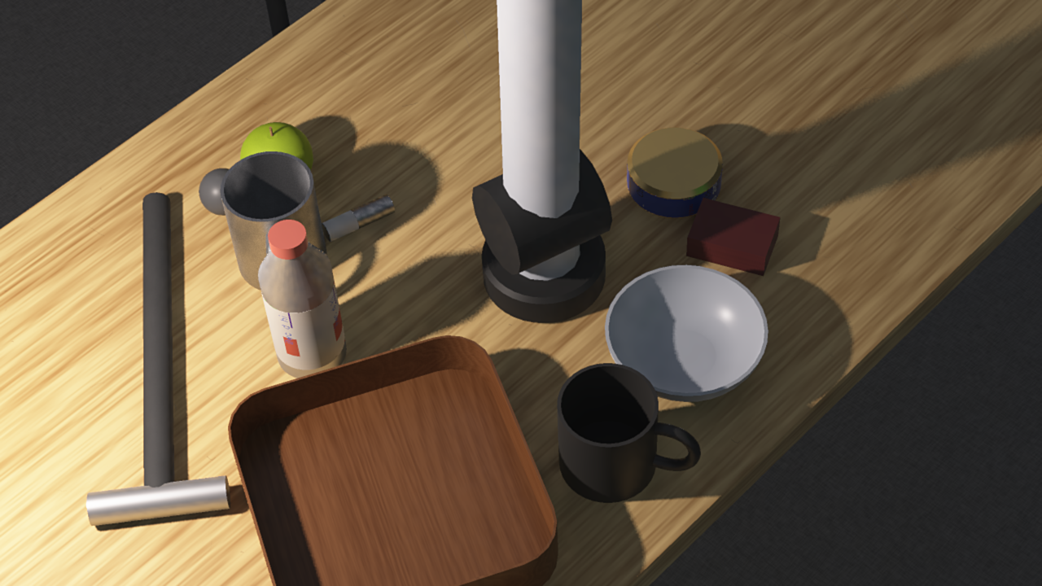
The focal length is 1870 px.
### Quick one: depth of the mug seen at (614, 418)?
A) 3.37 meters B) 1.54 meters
B

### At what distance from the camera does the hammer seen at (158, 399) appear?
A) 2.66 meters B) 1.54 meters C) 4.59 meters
B

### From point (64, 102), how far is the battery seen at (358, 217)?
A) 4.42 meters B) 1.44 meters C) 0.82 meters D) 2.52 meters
B

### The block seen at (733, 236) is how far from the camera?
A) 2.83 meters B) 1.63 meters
B

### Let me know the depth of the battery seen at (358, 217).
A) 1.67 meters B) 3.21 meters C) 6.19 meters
A

